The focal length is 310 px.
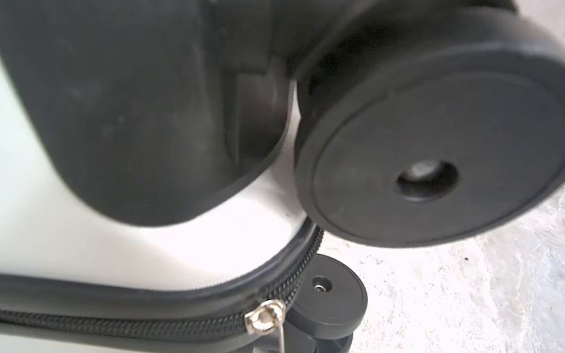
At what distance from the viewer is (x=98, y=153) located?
0.060 metres

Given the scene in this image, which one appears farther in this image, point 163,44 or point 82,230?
point 82,230

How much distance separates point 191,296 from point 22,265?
46 mm

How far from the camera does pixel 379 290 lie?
0.780ft

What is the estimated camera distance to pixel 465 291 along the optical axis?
0.820 ft

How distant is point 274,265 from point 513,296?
0.856 feet

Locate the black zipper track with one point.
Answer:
[89, 324]

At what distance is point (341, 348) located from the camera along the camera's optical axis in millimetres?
187

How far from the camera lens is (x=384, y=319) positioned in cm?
22.1

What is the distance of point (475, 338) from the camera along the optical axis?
0.222 metres

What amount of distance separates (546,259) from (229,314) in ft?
1.084

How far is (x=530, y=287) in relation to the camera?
0.263m

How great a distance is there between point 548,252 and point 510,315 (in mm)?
101

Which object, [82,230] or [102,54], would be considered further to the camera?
[82,230]

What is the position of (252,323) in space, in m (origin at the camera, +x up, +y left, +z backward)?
(-0.045, 0.010, -0.097)

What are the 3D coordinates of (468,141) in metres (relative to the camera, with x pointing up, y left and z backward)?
(0.007, -0.039, -0.065)

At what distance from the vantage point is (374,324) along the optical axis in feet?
0.713

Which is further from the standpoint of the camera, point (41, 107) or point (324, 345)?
point (324, 345)
